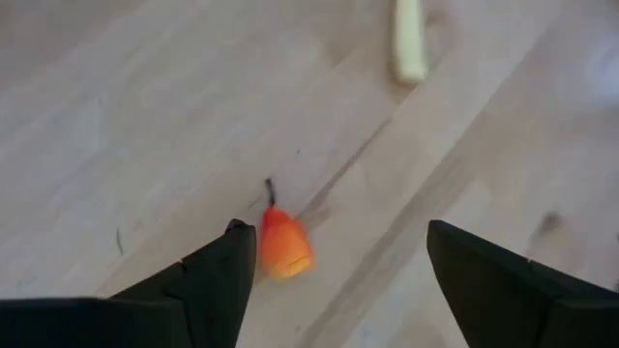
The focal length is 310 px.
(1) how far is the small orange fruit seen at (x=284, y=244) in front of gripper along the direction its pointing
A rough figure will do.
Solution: 3 cm in the pointing direction.
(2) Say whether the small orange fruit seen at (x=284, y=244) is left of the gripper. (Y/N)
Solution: Y.
